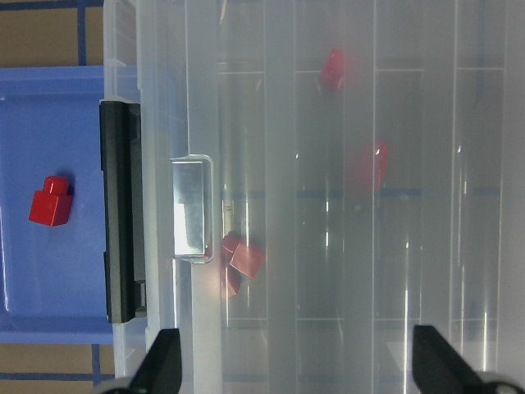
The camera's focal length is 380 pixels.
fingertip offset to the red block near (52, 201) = Left: 264mm, up: 21mm and forward: 288mm
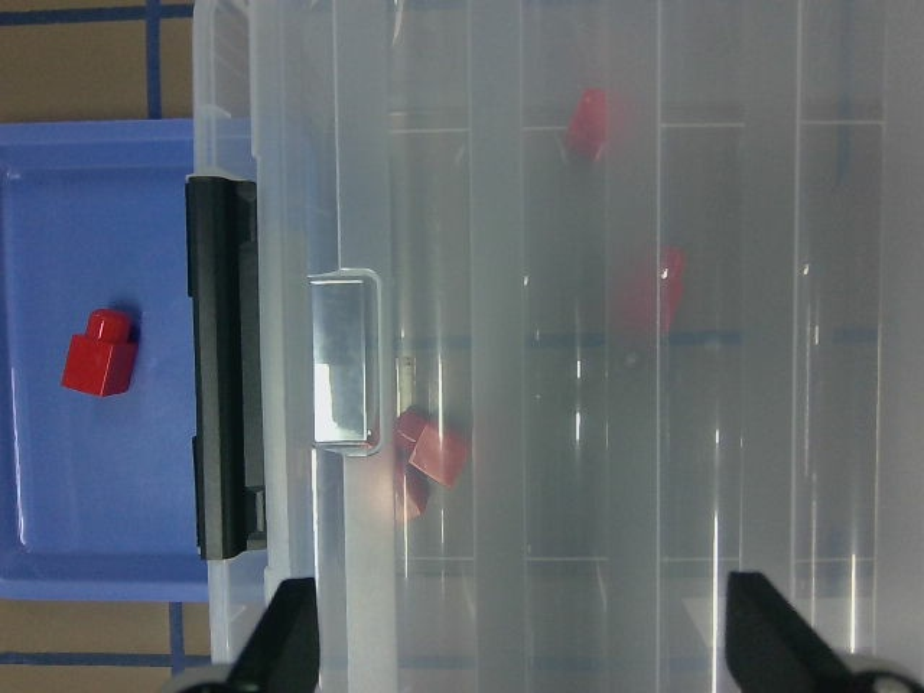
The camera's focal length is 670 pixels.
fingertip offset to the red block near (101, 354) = Left: 261mm, up: 21mm and forward: 295mm
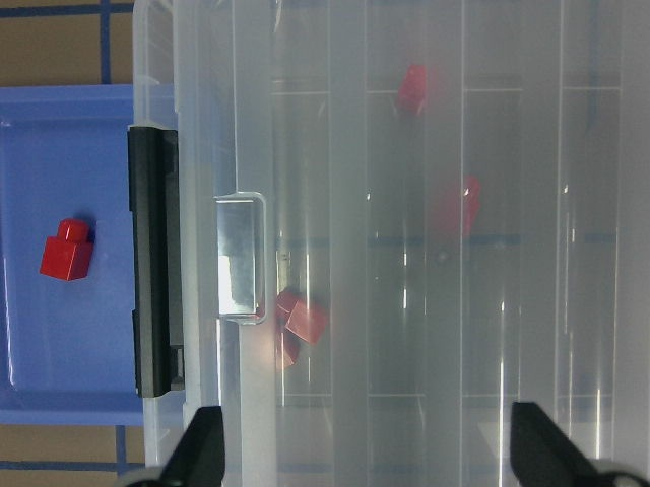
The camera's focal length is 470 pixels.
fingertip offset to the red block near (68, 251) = Left: 262mm, up: 19mm and forward: 291mm
